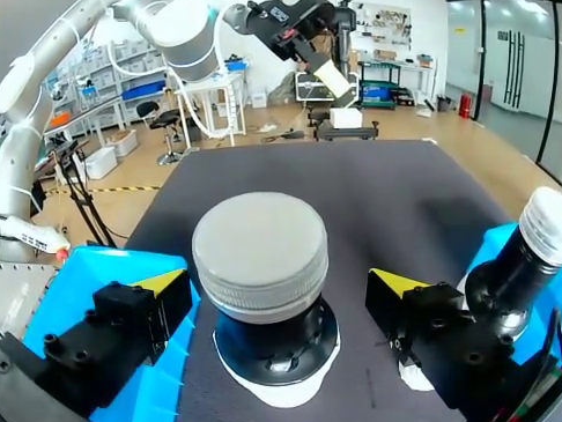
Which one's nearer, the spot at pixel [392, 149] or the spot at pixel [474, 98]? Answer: The spot at pixel [392, 149].
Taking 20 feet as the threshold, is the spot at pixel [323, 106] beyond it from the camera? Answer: No.
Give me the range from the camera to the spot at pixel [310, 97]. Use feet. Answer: ~10.2 feet.
